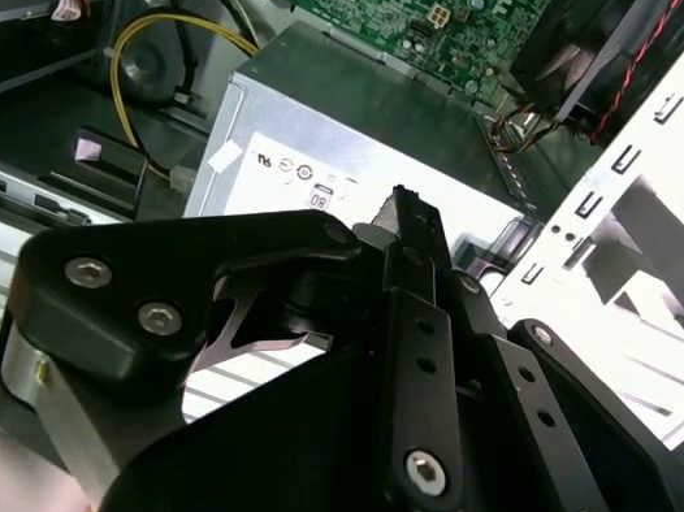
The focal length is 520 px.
(1) In three-dimensional space, how far apart are the spot at pixel (x=327, y=494) and the spot at pixel (x=314, y=403)?
(A) 4.6 cm (B) 2.7 cm (C) 1.6 cm (D) 7.9 cm
Solution: C
(2) Depth estimate for the spot at pixel (x=658, y=142), please.
(A) 9.7 cm (B) 18.0 cm
Solution: B
(3) From the camera, how far is the spot at pixel (x=314, y=403)?
(A) 11.6 cm (B) 8.0 cm
Solution: B
(4) Say the depth of the spot at pixel (x=327, y=494).
(A) 6.6 cm (B) 4.4 cm
Solution: A
(5) The spot at pixel (x=406, y=280) from the spot at pixel (x=152, y=130), distance?
(A) 27.9 cm (B) 55.4 cm
Solution: A
